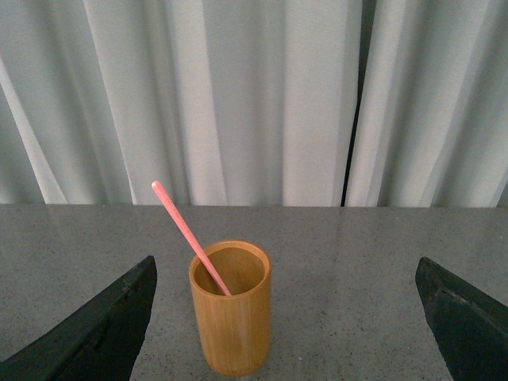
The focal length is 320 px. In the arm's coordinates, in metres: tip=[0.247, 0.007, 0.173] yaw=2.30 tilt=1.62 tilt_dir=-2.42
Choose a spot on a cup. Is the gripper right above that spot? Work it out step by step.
Cup: pixel (233, 323)
Going straight down, the gripper lands: below the picture
Gap right in the picture ≈ -0.033 m
Gap up in the picture ≈ 0.127 m
Picture right, in the arm's axes = (cos(yaw), sin(yaw)) = (cos(2.30), sin(2.30)) = (-0.666, 0.746)
Picture up, in the arm's axes = (-sin(yaw), cos(yaw)) = (-0.746, -0.666)
Move = gap right * picture right + gap up * picture up = -0.033 * (-0.666, 0.746) + 0.127 * (-0.746, -0.666) = (-0.073, -0.109) m
Target = tip + move = (0.247, 0.007) + (-0.073, -0.109) = (0.174, -0.102) m
Distance to move = sqrt((-0.073)^2 + (-0.109)^2) = 0.131 m
Lined up (within 0.02 m)? 0.131 >= 0.02, so no
